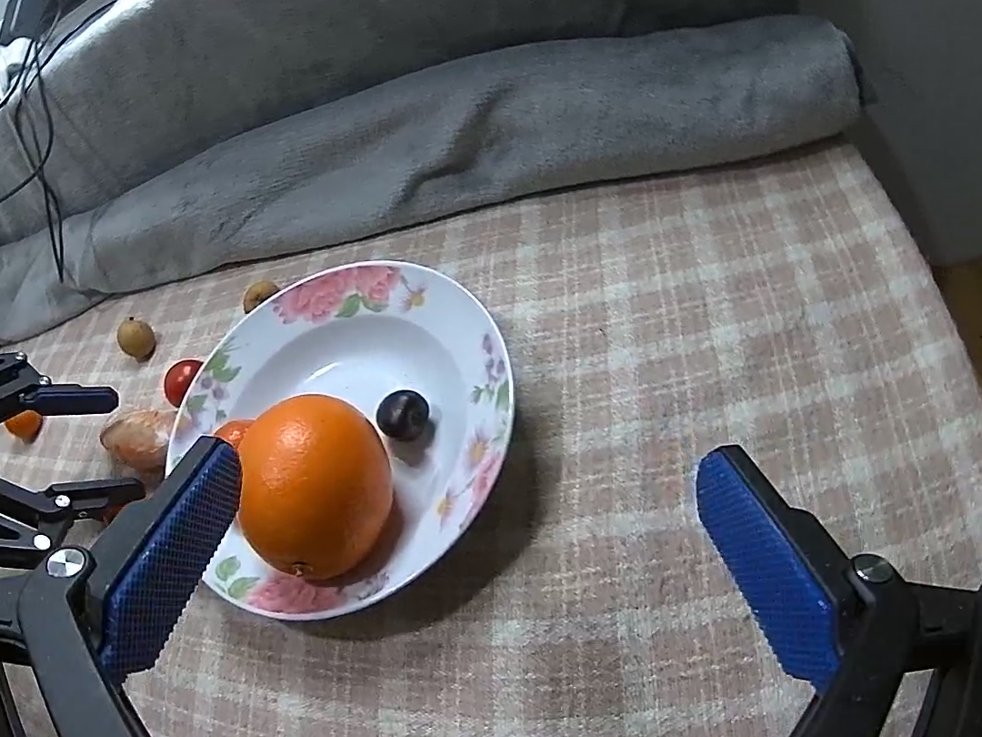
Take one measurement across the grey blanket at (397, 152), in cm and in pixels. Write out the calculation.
Real span ≈ 8.8 cm
Endpoints: (380, 85), (415, 223)
Span in the image = √((415 − 380)² + (223 − 85)²) = 142 px
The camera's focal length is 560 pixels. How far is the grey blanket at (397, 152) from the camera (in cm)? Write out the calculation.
Distance from the camera = focal length × real span / span in the image = 560 × 8.8 / 142 = 34.7 cm
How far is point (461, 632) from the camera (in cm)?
18.4
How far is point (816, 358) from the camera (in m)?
0.207
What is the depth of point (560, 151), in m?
0.306
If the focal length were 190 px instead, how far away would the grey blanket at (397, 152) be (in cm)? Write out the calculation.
Distance from the camera = focal length × real span / span in the image = 190 × 8.8 / 142 = 11.8 cm
